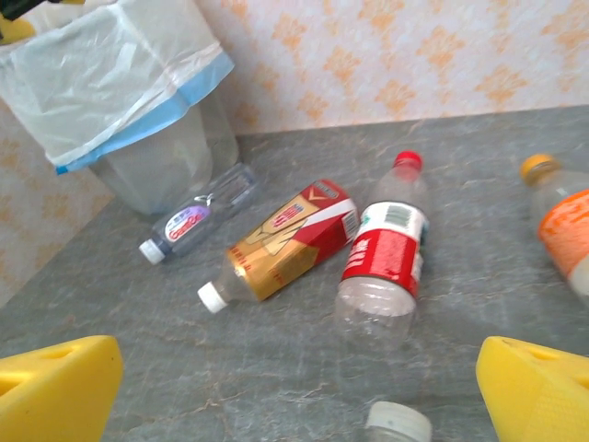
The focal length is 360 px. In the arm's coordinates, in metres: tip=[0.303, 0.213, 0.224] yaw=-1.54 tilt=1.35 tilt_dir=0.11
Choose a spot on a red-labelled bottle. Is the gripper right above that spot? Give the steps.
Red-labelled bottle: pixel (386, 250)
Where the gripper would land: below the picture
Gap right in the picture: about 0.028 m
Gap up in the picture: about 0.169 m
Picture right, in the arm's axes = (cos(yaw), sin(yaw)) = (cos(-1.54), sin(-1.54)) = (0.031, -1.000)
Picture up, in the arm's axes = (-sin(yaw), cos(yaw)) = (1.000, 0.031)
Move = gap right * picture right + gap up * picture up = 0.028 * (0.031, -1.000) + 0.169 * (1.000, 0.031) = (0.170, -0.023) m
Goal = tip + move = (0.303, 0.213) + (0.170, -0.023) = (0.473, 0.190) m
Distance to move = sqrt(0.170^2 + (-0.023)^2) = 0.172 m
Lined up (within 0.02 m)? 0.172 >= 0.02, so no
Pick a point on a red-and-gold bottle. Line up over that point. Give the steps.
Red-and-gold bottle: pixel (281, 239)
Where the gripper would land: below the picture
Gap right in the picture: about -0.067 m
Gap up in the picture: about 0.213 m
Picture right, in the arm's axes = (cos(yaw), sin(yaw)) = (cos(-1.54), sin(-1.54)) = (0.031, -1.000)
Picture up, in the arm's axes = (-sin(yaw), cos(yaw)) = (1.000, 0.031)
Move = gap right * picture right + gap up * picture up = -0.067 * (0.031, -1.000) + 0.213 * (1.000, 0.031) = (0.211, 0.074) m
Goal = tip + move = (0.303, 0.213) + (0.211, 0.074) = (0.514, 0.287) m
Distance to move = sqrt(0.211^2 + 0.074^2) = 0.224 m
Lined up before the move (within 0.02 m)? 0.224 >= 0.02, so no
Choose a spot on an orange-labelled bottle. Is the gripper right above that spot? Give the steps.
Orange-labelled bottle: pixel (563, 221)
Where the gripper would land: below the picture
Gap right in the picture: about 0.160 m
Gap up in the picture: about 0.155 m
Picture right, in the arm's axes = (cos(yaw), sin(yaw)) = (cos(-1.54), sin(-1.54)) = (0.031, -1.000)
Picture up, in the arm's axes = (-sin(yaw), cos(yaw)) = (1.000, 0.031)
Move = gap right * picture right + gap up * picture up = 0.160 * (0.031, -1.000) + 0.155 * (1.000, 0.031) = (0.160, -0.155) m
Goal = tip + move = (0.303, 0.213) + (0.160, -0.155) = (0.463, 0.058) m
Distance to move = sqrt(0.160^2 + (-0.155)^2) = 0.223 m
Lined up (within 0.02 m)? 0.223 >= 0.02, so no
